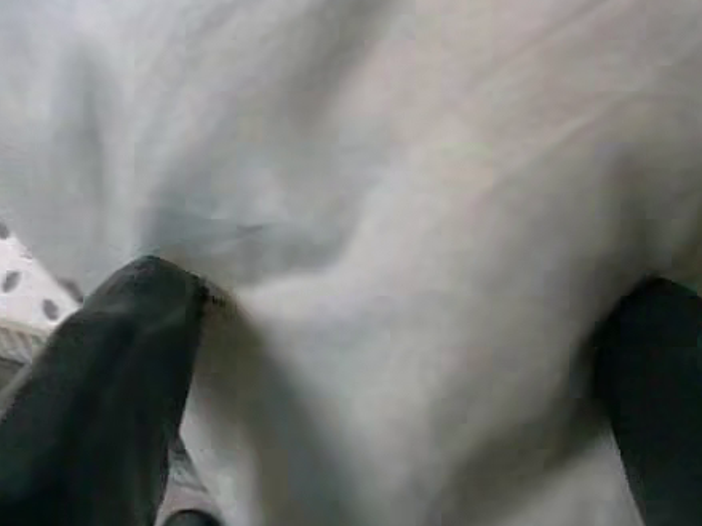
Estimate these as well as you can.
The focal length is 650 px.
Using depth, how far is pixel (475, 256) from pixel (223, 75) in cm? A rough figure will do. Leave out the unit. 4
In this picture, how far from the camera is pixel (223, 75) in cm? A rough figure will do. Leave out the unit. 8
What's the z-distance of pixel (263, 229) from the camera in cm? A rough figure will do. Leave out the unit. 9
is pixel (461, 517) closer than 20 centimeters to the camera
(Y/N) Y
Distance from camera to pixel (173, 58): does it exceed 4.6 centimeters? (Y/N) Y
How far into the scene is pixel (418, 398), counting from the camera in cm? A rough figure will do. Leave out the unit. 8
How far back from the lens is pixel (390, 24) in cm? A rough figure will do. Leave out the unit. 8
